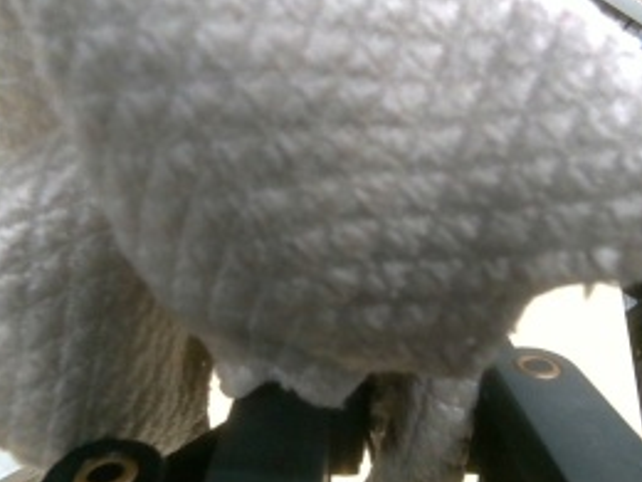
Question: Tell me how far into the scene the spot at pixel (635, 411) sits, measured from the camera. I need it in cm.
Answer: I'd estimate 35.8 centimeters.

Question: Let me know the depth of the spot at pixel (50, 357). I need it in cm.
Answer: Around 6.6 centimeters.

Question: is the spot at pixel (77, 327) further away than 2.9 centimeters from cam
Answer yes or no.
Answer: Yes.

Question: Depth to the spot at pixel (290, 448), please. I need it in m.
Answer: Roughly 0.060 meters.

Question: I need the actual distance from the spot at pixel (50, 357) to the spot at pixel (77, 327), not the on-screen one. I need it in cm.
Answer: Roughly 0.5 centimeters in a straight line.

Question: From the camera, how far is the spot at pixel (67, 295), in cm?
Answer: It's roughly 6.5 centimeters from the lens.

